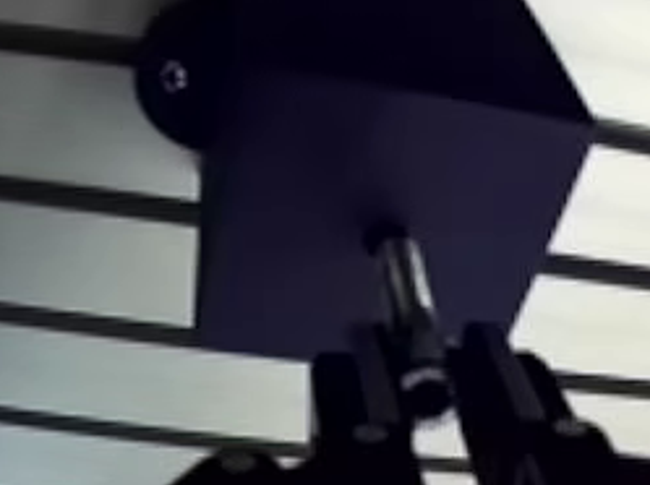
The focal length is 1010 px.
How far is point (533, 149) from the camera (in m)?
0.201
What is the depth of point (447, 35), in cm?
21.8
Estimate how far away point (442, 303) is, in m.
0.226
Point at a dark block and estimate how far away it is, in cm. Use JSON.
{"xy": [403, 121], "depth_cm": 19.7}
